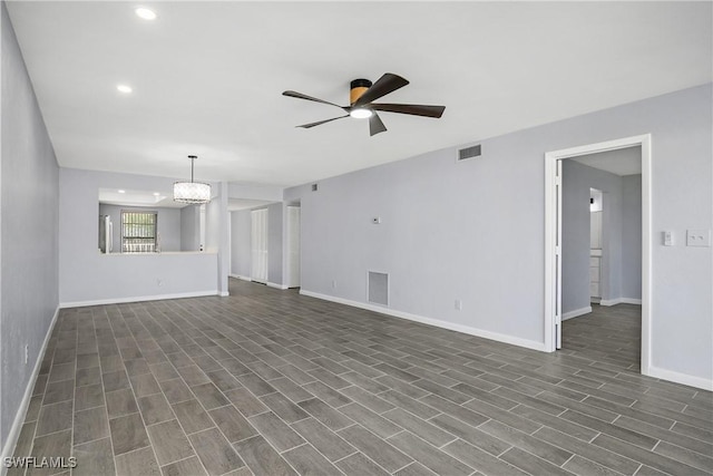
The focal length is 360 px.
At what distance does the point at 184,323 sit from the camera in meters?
5.25

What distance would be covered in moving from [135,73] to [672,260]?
15.5ft

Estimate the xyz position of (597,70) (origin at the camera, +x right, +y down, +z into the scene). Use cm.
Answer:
(184, -127, 276)

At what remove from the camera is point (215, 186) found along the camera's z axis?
7.97 meters

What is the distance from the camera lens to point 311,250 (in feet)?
26.1

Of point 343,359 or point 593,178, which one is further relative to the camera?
point 593,178

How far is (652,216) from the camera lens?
326 centimetres

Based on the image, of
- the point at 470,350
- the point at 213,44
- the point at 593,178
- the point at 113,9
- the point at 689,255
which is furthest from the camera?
the point at 593,178

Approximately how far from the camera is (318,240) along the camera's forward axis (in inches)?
305

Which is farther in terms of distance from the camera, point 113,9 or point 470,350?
point 470,350

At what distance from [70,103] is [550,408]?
16.1 ft

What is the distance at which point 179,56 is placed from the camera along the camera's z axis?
8.41 ft

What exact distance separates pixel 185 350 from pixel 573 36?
445cm

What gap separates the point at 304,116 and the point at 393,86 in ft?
5.38

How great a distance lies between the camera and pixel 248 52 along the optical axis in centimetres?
252

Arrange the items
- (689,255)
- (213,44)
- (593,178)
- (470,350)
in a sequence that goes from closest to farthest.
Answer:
(213,44) < (689,255) < (470,350) < (593,178)

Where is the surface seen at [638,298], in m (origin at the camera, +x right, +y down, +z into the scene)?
(5.38, 1.15, 6.91)

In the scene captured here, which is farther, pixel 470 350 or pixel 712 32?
pixel 470 350

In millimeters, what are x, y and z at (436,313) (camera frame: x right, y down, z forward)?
(1144, 1088, 5203)

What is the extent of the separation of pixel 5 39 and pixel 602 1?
10.8 ft

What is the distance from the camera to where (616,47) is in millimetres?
2428

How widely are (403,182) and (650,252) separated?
3.28 metres

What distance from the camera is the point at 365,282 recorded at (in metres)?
6.51
